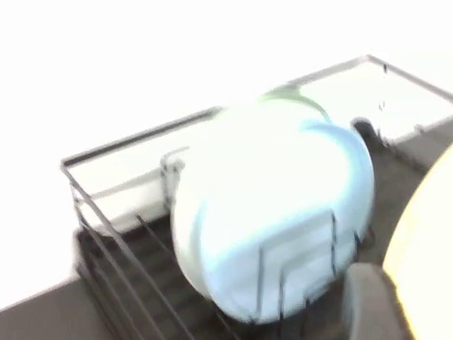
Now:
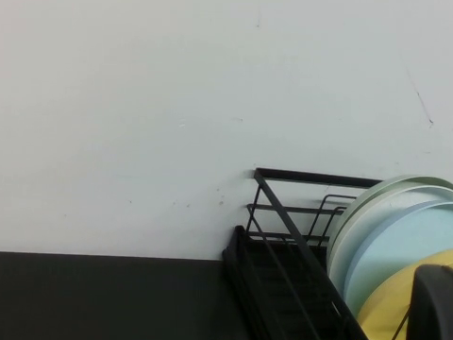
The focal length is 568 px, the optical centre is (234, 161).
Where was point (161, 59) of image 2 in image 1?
out of view
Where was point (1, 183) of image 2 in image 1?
out of view
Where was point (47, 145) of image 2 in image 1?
out of view
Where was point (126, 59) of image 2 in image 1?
out of view
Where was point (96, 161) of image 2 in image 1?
out of view
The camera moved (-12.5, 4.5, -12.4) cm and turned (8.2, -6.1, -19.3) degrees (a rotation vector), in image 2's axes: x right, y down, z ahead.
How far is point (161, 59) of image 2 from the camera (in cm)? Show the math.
Same point in image 1: out of view, so can't triangulate
Depth ≈ 60.5 cm
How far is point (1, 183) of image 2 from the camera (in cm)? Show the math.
Same point in image 1: out of view, so can't triangulate
Depth ≈ 62.5 cm
